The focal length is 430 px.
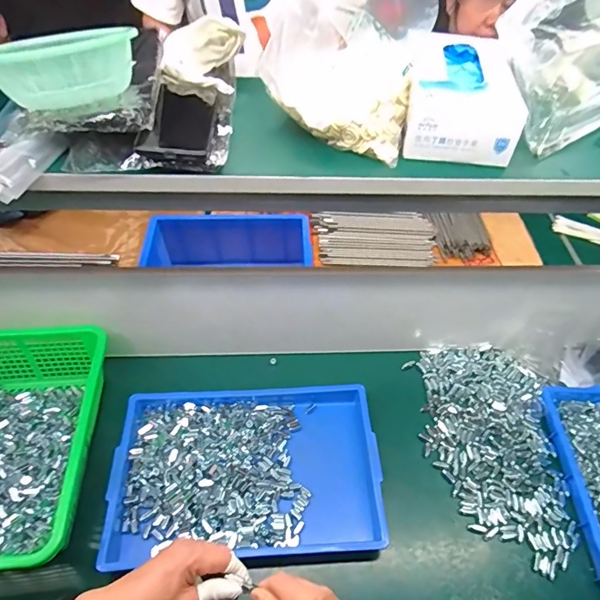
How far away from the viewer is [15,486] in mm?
622

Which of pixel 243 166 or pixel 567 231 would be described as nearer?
pixel 243 166

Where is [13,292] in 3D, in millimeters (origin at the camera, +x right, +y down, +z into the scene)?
(-481, -4, 763)

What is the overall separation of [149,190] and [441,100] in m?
0.346

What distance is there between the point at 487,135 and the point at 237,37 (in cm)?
36.4

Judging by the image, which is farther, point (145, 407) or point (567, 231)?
point (567, 231)

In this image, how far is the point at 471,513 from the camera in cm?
65.0

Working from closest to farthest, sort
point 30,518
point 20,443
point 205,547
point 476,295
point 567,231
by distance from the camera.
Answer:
point 205,547
point 30,518
point 20,443
point 476,295
point 567,231

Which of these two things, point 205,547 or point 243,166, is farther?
point 243,166

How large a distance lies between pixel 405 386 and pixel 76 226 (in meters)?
0.879

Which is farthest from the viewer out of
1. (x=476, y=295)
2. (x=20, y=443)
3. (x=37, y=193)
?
(x=476, y=295)

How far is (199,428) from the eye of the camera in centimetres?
73.2

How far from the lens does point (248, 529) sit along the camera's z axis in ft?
2.044

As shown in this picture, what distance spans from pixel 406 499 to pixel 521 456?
23.0cm

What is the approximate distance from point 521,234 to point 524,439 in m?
0.600

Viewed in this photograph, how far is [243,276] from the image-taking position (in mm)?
763

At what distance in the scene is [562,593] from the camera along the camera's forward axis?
1.853 feet

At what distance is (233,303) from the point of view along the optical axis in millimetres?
803

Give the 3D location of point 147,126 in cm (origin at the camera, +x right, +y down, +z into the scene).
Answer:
(-15.7, -17.4, 49.0)

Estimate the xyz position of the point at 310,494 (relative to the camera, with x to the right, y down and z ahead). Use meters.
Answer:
(0.018, 0.327, 0.671)

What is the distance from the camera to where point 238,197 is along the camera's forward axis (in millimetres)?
540

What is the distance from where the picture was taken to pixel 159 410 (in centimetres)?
76.5

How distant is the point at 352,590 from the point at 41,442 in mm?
552
